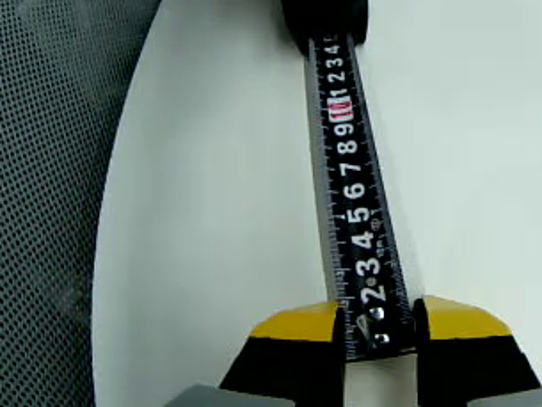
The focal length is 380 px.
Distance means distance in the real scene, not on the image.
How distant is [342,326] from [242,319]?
55 mm

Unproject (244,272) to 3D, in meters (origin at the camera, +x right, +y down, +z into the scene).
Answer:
(-0.012, 0.028, 0.153)

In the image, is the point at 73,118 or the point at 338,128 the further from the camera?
the point at 73,118

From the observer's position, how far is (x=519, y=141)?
136mm

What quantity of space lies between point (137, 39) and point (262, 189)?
182mm

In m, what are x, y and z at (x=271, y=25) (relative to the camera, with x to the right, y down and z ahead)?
(-0.004, -0.106, 0.212)

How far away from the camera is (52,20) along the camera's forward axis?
0.198m

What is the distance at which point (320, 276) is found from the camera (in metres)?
0.143

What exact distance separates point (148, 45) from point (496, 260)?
0.247 meters

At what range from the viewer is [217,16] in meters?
0.232

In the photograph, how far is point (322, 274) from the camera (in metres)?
0.143

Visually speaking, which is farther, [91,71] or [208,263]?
[91,71]

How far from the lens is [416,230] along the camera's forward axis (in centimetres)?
13.7

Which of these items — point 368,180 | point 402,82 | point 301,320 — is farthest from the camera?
point 402,82

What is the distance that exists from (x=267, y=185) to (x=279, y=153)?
0.054 feet

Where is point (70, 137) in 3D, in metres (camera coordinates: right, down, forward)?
(-0.126, -0.032, 0.207)

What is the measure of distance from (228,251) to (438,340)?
0.097 m

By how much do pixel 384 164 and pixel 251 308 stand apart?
0.081 meters

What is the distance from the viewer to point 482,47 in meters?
0.161

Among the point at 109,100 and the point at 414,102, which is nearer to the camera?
the point at 414,102

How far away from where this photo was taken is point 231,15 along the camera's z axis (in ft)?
0.748

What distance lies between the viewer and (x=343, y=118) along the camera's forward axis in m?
0.157

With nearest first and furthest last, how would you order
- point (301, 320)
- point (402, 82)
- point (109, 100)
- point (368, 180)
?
1. point (301, 320)
2. point (368, 180)
3. point (402, 82)
4. point (109, 100)
